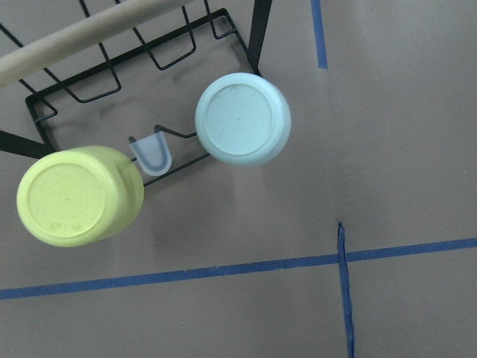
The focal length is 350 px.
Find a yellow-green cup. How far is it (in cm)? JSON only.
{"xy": [80, 195], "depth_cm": 20.6}
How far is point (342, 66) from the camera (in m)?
0.38
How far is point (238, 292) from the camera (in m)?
0.36
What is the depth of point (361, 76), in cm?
38.2
